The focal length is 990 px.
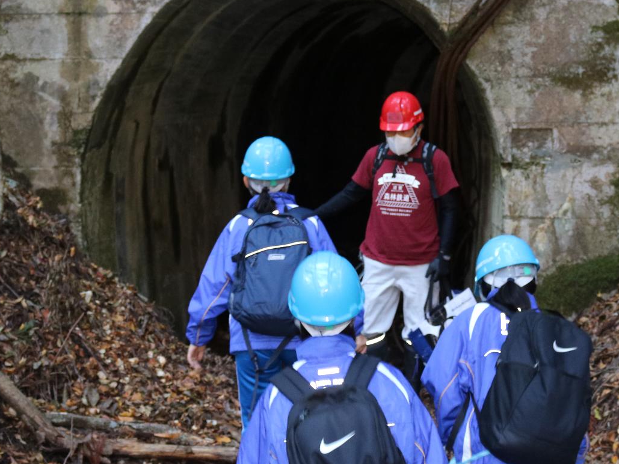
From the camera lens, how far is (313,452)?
9.63 ft

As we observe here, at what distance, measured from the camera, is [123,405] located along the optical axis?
5.98m

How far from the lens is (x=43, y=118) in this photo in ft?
23.0

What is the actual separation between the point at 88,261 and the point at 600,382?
11.7 ft

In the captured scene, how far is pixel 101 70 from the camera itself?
695 cm

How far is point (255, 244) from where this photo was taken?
4.80 m

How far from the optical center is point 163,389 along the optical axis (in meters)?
6.39

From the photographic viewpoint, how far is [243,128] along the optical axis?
10285 mm

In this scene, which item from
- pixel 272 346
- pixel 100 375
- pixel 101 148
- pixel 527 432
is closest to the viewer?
pixel 527 432

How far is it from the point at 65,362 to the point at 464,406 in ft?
10.3

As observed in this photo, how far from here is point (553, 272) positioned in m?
6.74

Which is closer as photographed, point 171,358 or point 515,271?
point 515,271

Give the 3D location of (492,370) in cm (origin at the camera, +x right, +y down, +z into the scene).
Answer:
(66, 50, 354)

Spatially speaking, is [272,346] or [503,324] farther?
[272,346]

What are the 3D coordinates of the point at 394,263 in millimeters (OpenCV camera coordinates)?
(530, 197, 6144)

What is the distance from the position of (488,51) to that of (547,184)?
99cm

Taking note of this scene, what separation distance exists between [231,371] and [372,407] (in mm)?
4143

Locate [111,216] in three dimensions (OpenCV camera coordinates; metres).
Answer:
(-1.50, -0.12, 7.63)

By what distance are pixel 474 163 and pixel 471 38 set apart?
2.20m

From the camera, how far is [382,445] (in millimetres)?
2957

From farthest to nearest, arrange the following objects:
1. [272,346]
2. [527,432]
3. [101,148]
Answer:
[101,148] → [272,346] → [527,432]

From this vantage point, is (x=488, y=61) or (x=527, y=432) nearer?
(x=527, y=432)

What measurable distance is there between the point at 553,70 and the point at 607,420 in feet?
8.01
